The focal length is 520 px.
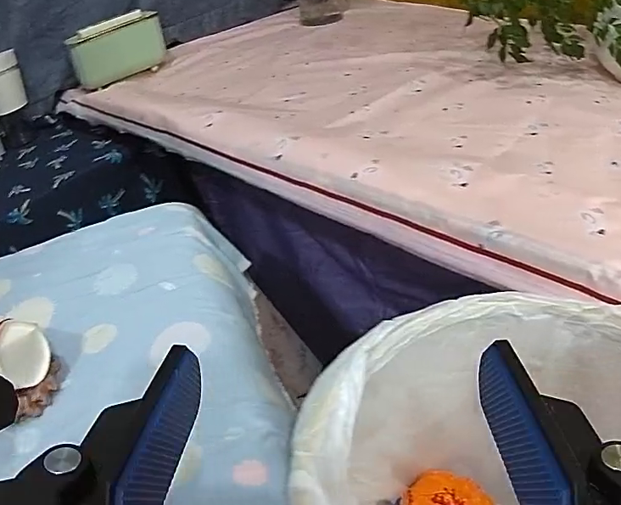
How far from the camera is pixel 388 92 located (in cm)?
65.4

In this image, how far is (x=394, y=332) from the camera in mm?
337

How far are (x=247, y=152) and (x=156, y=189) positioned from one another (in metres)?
0.40

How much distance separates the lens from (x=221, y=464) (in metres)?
0.29

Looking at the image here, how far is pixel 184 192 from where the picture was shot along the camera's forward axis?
0.95m

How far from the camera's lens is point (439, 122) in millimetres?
559

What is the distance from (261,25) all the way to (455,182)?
881 millimetres

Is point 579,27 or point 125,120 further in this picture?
point 125,120

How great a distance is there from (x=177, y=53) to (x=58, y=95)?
0.942ft

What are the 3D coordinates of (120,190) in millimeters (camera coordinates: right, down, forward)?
(-329, -103, 863)

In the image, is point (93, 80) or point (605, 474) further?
point (93, 80)

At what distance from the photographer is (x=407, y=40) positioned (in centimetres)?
86.6

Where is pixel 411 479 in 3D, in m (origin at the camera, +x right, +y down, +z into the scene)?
(0.079, 0.185, 0.395)

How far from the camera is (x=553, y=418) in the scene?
84mm

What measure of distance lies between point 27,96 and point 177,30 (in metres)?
0.39

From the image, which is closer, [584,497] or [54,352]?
[584,497]

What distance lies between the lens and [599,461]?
0.07 meters

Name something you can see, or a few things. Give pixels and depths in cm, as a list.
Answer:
- lined bin [329, 409]: 30.0 cm
